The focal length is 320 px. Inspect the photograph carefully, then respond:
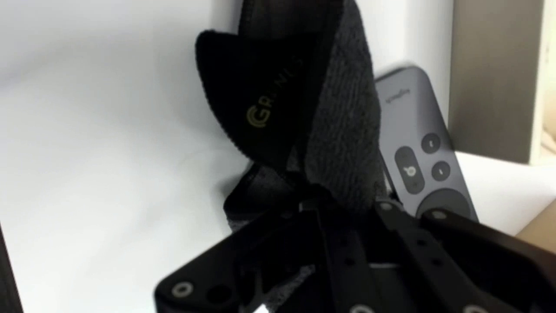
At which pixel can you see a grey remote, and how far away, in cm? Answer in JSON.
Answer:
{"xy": [404, 118], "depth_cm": 20.1}

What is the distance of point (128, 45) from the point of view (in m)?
0.178

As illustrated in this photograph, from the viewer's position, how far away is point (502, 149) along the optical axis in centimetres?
17.1

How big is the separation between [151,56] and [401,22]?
0.496 feet

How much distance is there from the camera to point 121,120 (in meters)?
0.184

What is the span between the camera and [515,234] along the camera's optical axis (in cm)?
23.1

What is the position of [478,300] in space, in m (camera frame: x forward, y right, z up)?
(0.072, 0.045, -0.032)

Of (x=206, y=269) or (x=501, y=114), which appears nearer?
(x=206, y=269)

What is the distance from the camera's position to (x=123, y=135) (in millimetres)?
185

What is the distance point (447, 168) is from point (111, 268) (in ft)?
0.730

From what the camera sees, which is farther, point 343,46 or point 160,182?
point 160,182

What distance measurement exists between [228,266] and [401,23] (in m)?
0.180

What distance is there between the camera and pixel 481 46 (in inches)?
7.09

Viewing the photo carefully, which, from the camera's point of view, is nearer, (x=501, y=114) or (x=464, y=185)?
(x=501, y=114)

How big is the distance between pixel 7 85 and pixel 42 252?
9.7 cm

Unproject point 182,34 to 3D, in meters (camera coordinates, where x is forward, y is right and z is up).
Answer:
(0.181, -0.055, 0.070)

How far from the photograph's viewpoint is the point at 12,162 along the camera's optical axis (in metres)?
0.179

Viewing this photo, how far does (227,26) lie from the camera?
7.23 inches
